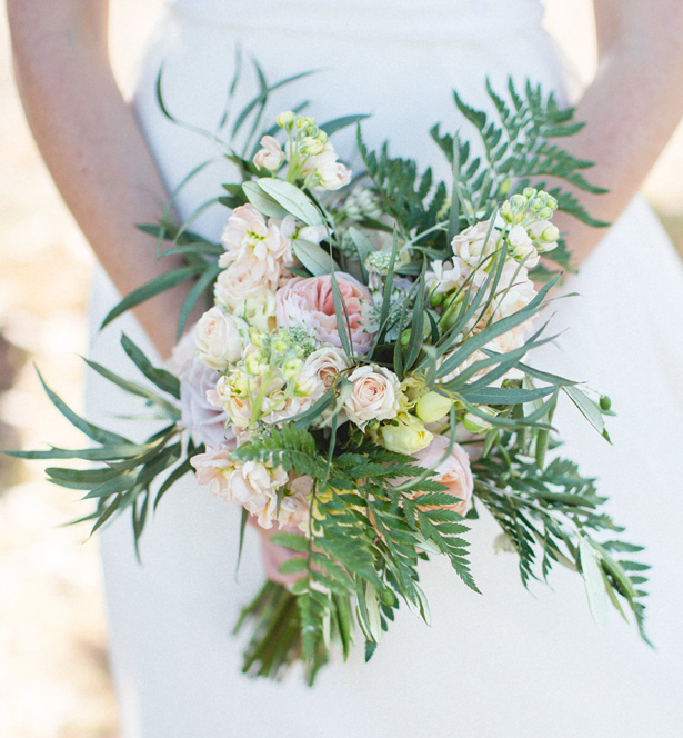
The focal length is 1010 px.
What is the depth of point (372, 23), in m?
0.92
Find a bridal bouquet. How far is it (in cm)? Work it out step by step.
Location: (371, 377)
Edge pixels: (278, 675), (455, 97)
Size in the image = sqrt((455 - 278)**2 + (675 - 97)**2) = 604 px
Real size ~ 42.8 cm
Depth = focal length * real size / size in the image = 1010 * 42.8 / 604 = 71.6 cm
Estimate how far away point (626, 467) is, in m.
0.94
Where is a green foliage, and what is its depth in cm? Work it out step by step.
Location: (559, 525)
Edge pixels: (490, 451), (645, 640)
Size in the image = sqrt((645 - 490)**2 + (640 - 451)**2) = 244 px
Real size ~ 18.6 cm
Depth = focal length * real size / size in the image = 1010 * 18.6 / 244 = 77.0 cm
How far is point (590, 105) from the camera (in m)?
0.91
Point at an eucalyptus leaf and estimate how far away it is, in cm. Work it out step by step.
Location: (292, 200)
Edge pixels: (260, 179), (323, 223)
Size in the image = sqrt((323 - 260)**2 + (223 - 179)**2) = 77 px
Real size ~ 5.6 cm
Depth = focal length * real size / size in the image = 1010 * 5.6 / 77 = 73.5 cm
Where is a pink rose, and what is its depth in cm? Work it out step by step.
Location: (321, 308)
Edge pixels: (277, 293), (373, 333)
Size in the image = sqrt((373 - 277)**2 + (333 - 293)**2) = 104 px
Real size ~ 7.4 cm
Depth = focal length * real size / size in the image = 1010 * 7.4 / 104 = 71.9 cm
